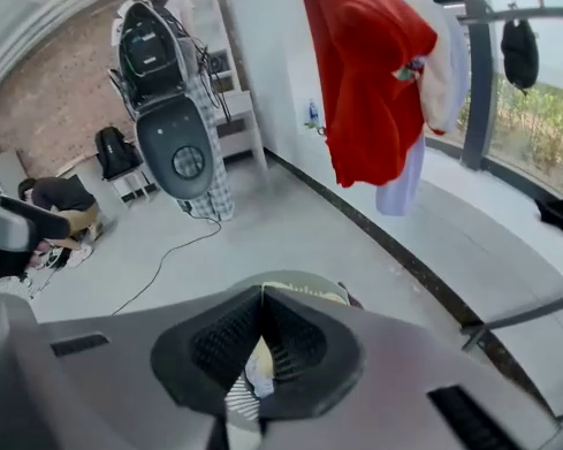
When the red garment @ x=366, y=88 and the surface at x=146, y=222 are compared by camera distance, the farther is the surface at x=146, y=222.
The distance from the red garment @ x=366, y=88 to the surface at x=144, y=268 is one hundred twenty-seven centimetres.
In camera coordinates, the surface at x=130, y=146 has a depth of one hundred thirty-three centimetres.
Along the camera's viewing axis, the surface at x=301, y=167 is one hundred twenty-five centimetres out.
Along the camera's viewing axis, the surface at x=302, y=279 is forty-two centimetres out.
The estimated distance from the surface at x=127, y=264 to the surface at x=130, y=146 is one hundred thirty centimetres.
distance from the surface at x=146, y=222 to the surface at x=342, y=82 is roughly one hundred sixty-eight centimetres
